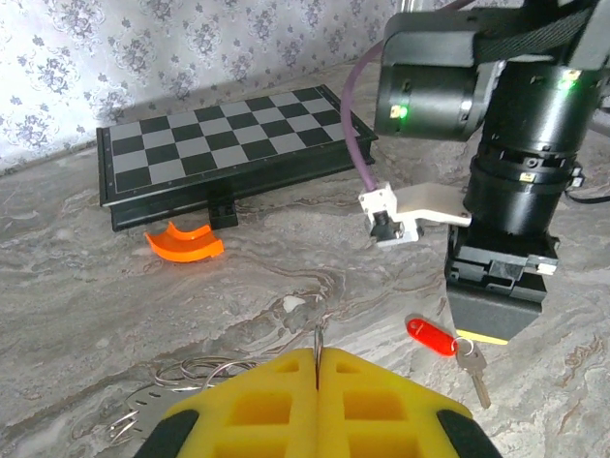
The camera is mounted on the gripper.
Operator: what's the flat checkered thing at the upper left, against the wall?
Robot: A chessboard
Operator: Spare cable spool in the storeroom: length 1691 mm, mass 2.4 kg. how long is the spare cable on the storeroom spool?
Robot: The spare cable is 1691 mm long.
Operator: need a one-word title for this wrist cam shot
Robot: Workbench
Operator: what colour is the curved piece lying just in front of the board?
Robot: Bright orange
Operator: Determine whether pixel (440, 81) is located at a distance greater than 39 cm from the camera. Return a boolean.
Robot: False
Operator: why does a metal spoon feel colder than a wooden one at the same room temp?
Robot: Metal conducts heat away from your hand faster than wood does.
